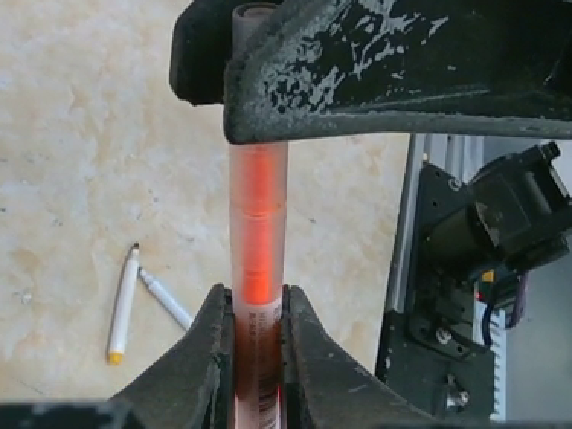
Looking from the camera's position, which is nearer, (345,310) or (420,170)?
(345,310)

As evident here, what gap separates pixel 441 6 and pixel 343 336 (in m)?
0.415

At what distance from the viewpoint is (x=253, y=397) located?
125 millimetres

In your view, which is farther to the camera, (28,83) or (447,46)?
(28,83)

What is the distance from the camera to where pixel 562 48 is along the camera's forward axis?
0.113 meters

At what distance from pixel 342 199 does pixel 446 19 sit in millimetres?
460

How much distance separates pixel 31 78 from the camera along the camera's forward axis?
0.440m

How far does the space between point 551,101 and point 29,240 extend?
0.352 metres

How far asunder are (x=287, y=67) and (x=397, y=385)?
0.443 m

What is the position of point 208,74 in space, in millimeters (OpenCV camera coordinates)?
(-12, -21, 89)

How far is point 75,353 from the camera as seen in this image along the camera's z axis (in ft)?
1.211

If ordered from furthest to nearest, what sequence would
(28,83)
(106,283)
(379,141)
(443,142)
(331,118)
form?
(443,142), (379,141), (28,83), (106,283), (331,118)

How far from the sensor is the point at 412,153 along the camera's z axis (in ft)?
2.063

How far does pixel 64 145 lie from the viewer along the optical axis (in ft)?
1.409

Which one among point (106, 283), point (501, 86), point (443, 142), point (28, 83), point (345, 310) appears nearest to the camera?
point (501, 86)

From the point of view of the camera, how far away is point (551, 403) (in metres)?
0.560

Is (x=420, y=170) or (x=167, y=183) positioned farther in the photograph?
(x=420, y=170)

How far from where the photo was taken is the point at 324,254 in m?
0.508

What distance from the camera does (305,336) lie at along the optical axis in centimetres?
11.0

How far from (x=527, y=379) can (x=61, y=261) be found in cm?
42.7

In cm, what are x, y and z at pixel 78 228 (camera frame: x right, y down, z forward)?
(-14.4, 1.0, 40.7)

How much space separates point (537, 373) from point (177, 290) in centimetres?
35.9

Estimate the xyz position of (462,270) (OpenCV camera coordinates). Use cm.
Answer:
(15.7, 5.0, 53.7)
